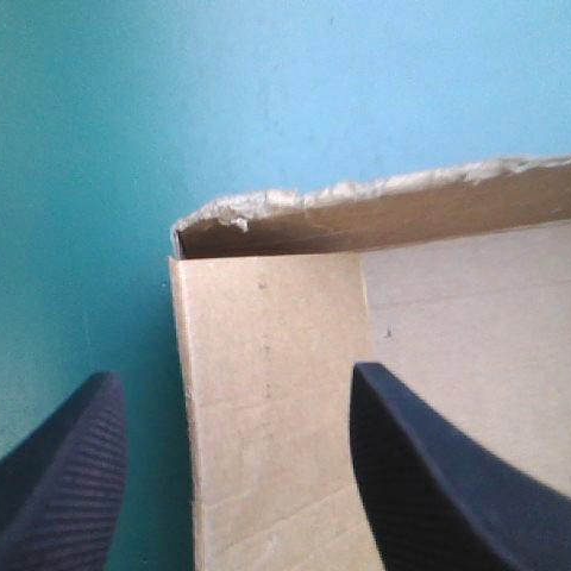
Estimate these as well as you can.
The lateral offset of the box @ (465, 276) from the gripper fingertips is 5in to the right.
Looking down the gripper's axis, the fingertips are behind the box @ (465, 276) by 7in.
